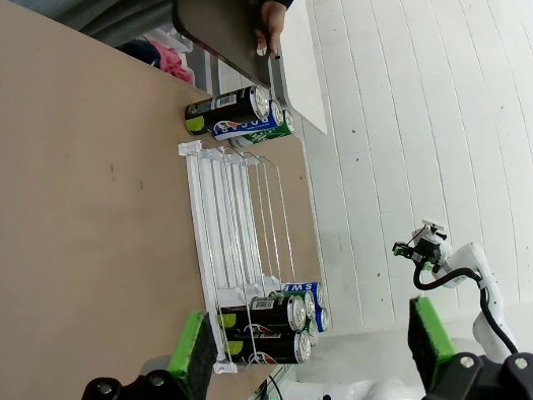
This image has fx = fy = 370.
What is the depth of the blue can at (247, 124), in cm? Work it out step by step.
Real span ≈ 13.2 cm
Opposite edges: (215, 138), (281, 110)
Apparent span = √((281 − 215)² + (138 − 110)²) = 72 px
Distance = focal length × real span ÷ apparent span = 370 × 13.2 ÷ 72 = 67.8 cm
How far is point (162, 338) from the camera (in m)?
0.442
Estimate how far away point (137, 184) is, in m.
0.448
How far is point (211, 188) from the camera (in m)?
0.623
